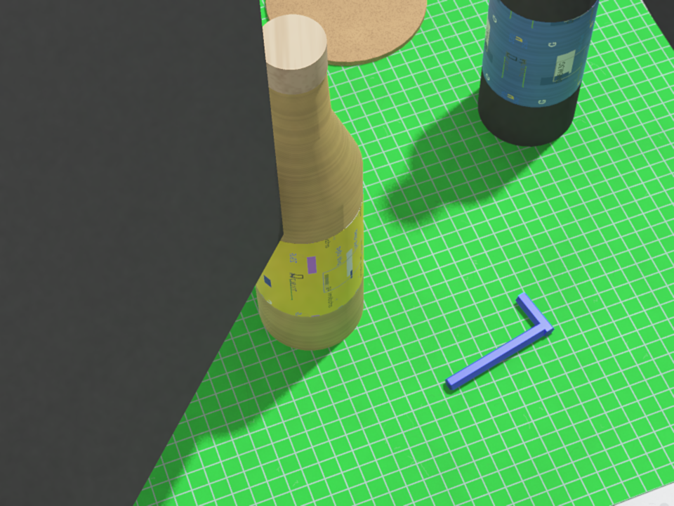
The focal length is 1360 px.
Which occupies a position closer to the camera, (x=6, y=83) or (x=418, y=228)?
(x=6, y=83)

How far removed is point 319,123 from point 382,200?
206 millimetres

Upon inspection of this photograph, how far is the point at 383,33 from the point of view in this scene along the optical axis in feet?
2.857

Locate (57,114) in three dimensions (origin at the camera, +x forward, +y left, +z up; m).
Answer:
(0.391, 0.080, 0.040)

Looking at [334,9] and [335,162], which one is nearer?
[335,162]

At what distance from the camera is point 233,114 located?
52.9cm

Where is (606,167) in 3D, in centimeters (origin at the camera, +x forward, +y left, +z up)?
(82.0, -16.2, 5.1)

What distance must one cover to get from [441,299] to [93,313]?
0.339 m

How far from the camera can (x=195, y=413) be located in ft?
2.438

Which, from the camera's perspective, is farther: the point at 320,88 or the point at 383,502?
the point at 383,502

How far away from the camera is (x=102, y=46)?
15.85 inches

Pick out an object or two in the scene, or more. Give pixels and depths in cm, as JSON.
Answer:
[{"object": "hex key", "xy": [507, 347], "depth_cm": 75.2}]

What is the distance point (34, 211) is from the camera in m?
0.399

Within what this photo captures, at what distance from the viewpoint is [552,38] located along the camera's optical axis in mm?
741

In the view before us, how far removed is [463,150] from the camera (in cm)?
82.8

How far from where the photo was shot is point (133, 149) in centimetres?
45.1

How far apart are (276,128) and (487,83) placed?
231 mm

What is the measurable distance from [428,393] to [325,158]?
0.179 meters
